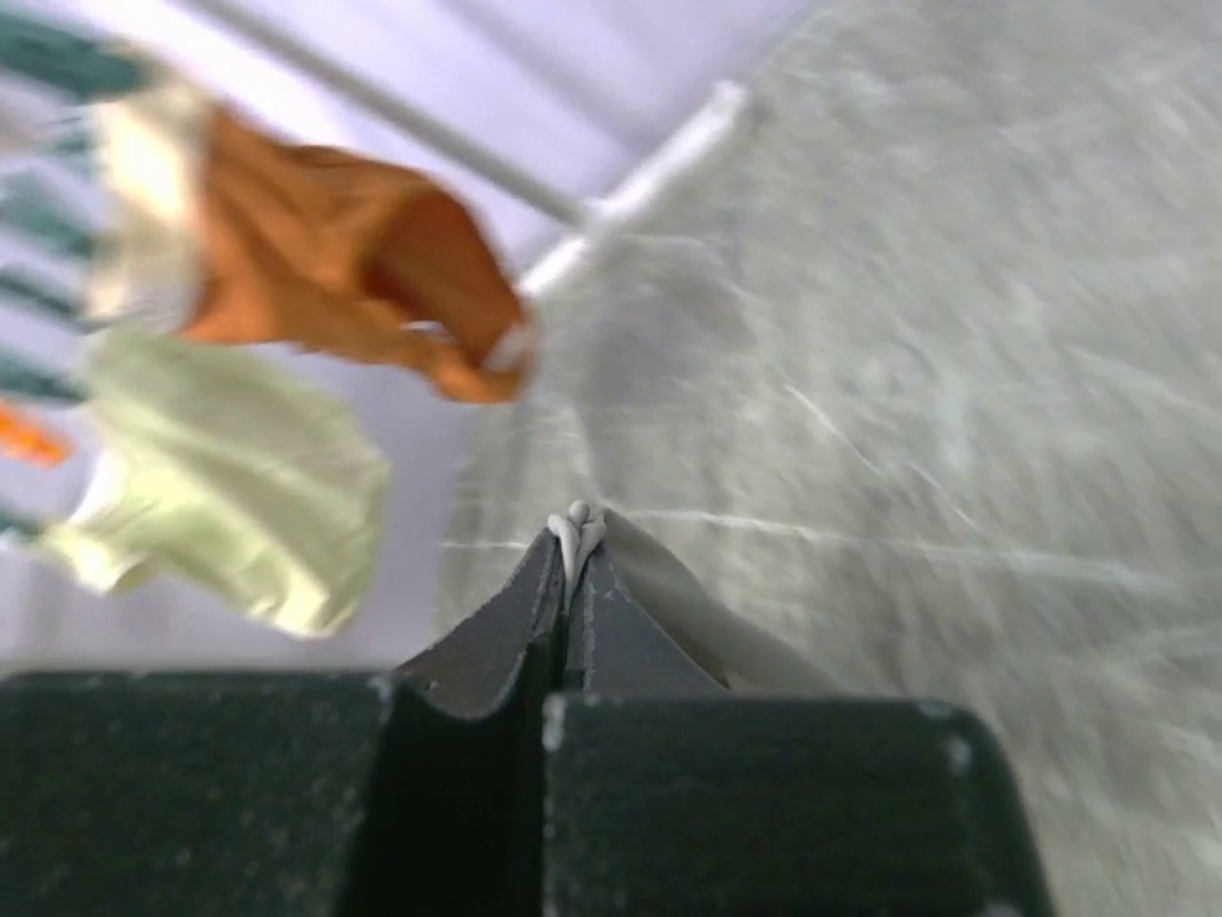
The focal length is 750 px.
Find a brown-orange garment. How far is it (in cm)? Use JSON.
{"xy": [333, 247], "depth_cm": 34.9}
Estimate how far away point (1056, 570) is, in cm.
28.9
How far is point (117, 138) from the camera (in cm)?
33.5
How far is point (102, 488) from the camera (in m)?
0.535
